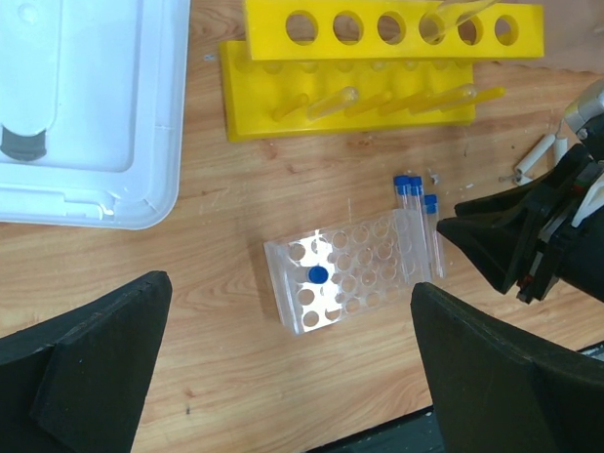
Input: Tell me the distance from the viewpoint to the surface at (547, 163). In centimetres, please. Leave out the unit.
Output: 45.2
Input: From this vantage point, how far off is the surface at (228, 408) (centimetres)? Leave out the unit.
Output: 36.1
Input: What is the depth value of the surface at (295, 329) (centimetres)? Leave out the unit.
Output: 34.8
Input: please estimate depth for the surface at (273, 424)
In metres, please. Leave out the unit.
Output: 0.375
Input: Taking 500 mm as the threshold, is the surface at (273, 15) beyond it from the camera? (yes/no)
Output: no
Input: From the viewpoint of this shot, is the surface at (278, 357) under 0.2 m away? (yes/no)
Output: no
